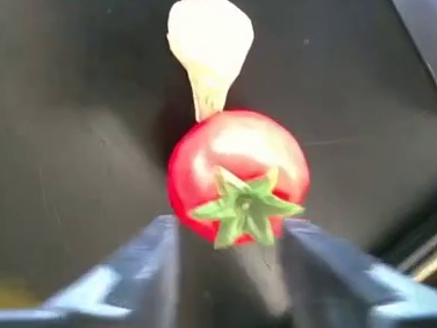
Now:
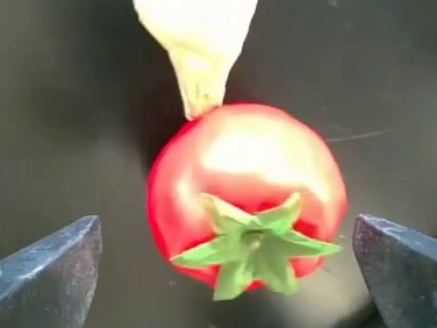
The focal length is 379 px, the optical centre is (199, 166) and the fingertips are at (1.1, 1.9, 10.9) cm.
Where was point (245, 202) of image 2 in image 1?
[241, 174]
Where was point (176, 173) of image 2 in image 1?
[192, 154]
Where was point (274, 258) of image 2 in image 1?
[258, 217]
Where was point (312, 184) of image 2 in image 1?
[286, 165]
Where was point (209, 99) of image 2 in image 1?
[214, 107]
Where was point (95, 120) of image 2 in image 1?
[123, 122]
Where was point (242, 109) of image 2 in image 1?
[238, 114]
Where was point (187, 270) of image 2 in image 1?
[198, 224]
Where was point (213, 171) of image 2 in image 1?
[219, 153]
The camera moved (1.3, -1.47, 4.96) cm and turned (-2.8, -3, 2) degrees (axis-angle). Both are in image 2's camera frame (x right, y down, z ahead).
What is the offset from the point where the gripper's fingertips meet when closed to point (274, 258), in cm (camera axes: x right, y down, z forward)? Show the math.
Match in image 1: (258, 217)
Lens distortion: small
With the camera's turn undone = (258, 217) rotated by (2.8, 3, -2) degrees = (280, 196)
Shift in y = 196 - 258 = -62 px
Pixels from centre = 196 - 166 = 30 px
Depth = (focal length * move down - pixels from centre * move ahead) / shift = (379 * (-1.47) - 30 * 4.96) / (-62) = (-557.13 - 148.8) / (-62) = -705.93 / (-62) = 11.4 cm
Right of the camera = (x - centre x) * depth / focal length = (274 - 199) * 11.4 / 379 = 2.3 cm
Down from the camera = (y - centre y) * depth / focal length = (258 - 166) * 11.4 / 379 = 2.8 cm
Offset = (right, down, depth) - fingertips = (2.3, 2.8, 11.4) - (1.1, 1.9, 10.9) = (1.2, 0.9, 0.5) cm
Would the fingertips close on that exact spot? maybe
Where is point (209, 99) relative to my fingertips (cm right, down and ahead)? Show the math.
Match in image 1: (214, 107)
Lens distortion: small
With the camera's turn undone = (214, 107) rotated by (2.8, 3, -2) degrees = (232, 87)
Shift in x = 232 - 209 = 23 px
Pixels from centre = 232 - 199 = 33 px
Depth = (focal length * move right - pixels from centre * move ahead) / shift = (379 * 1.3 - 33 * 4.96) / 23 = (492.7 - 163.68) / 23 = 329.02 / 23 = 14.3 cm
Right of the camera = (x - centre x) * depth / focal length = (209 - 199) * 14.3 / 379 = 0.4 cm
Down from the camera = (y - centre y) * depth / focal length = (99 - 166) * 14.3 / 379 = -2.5 cm
Offset = (right, down, depth) - fingertips = (0.4, -2.5, 14.3) - (1.1, 1.9, 10.9) = (-0.7, -4.4, 3.4) cm
Would the fingertips close on that exact spot? no
